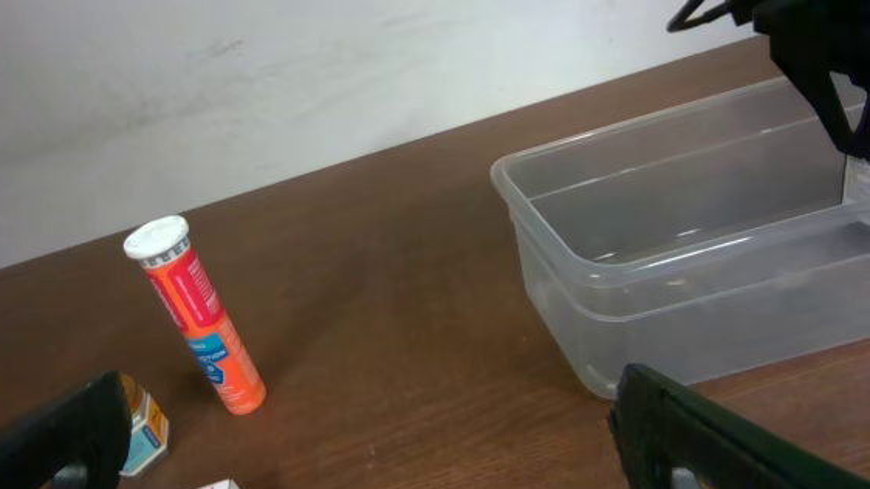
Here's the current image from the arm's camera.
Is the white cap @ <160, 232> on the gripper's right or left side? left
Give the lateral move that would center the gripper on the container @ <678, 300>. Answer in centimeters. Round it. 14 to the right
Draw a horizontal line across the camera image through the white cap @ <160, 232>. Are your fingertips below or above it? below
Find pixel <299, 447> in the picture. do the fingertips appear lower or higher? higher
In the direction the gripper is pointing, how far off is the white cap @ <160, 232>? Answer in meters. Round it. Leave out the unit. 0.16
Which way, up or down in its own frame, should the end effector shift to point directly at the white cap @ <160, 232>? down
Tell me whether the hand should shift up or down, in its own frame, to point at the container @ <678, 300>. down
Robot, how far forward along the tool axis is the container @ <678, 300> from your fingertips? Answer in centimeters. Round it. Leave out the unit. 11
